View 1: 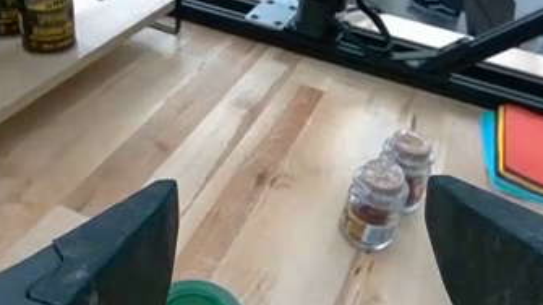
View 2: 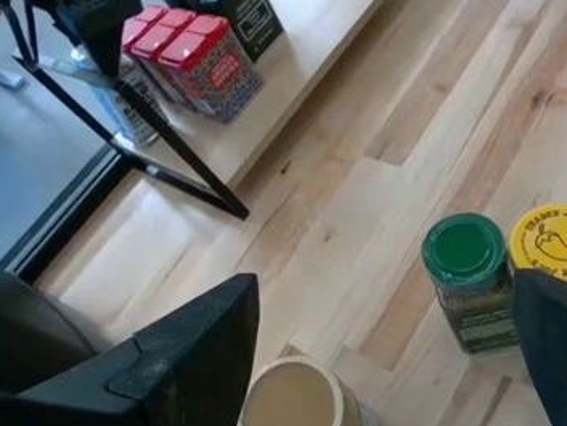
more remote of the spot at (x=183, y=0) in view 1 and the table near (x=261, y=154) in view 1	spot at (x=183, y=0) in view 1
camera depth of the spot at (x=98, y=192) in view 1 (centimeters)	40.9
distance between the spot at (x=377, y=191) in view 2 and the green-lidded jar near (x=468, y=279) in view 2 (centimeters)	20.1
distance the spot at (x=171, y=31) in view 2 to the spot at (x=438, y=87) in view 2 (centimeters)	26.4
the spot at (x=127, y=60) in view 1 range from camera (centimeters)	56.1
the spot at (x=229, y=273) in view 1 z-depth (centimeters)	36.8
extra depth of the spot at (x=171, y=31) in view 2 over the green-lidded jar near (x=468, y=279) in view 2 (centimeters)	24.8
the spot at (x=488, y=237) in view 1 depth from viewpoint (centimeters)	8.5
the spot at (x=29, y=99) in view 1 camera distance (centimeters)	42.8
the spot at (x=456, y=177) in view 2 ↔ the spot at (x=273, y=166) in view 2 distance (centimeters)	18.8
